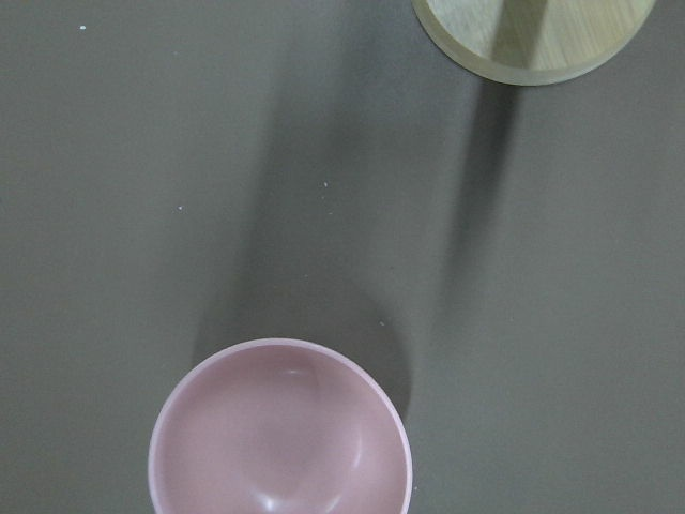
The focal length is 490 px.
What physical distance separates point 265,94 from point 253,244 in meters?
0.093

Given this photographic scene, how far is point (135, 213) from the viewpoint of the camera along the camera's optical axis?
31.0cm

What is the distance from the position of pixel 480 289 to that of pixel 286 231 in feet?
0.406

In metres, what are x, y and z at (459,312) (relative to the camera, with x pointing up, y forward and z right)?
(-0.035, 0.301, 0.071)

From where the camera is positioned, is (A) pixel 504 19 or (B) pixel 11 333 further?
(B) pixel 11 333

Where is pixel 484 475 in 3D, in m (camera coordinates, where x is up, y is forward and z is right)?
(-0.136, 0.303, 0.087)

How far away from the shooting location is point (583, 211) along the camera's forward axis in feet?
0.969

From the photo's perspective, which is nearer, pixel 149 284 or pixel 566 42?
pixel 566 42

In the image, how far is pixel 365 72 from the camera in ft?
0.985

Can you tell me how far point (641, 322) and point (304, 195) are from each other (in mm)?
217

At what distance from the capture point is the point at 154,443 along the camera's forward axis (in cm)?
25.4

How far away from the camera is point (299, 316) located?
0.307 m

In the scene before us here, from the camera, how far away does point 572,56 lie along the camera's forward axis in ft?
0.922

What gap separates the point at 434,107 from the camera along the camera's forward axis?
0.980 feet

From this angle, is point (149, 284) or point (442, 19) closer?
point (442, 19)

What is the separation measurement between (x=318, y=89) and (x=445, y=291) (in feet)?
0.480

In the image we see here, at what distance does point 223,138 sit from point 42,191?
121 mm

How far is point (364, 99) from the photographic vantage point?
0.301 m

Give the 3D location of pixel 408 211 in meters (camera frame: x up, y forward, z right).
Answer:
(0.027, 0.301, 0.040)

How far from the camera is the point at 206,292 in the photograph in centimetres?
30.9

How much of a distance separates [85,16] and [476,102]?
0.819 ft
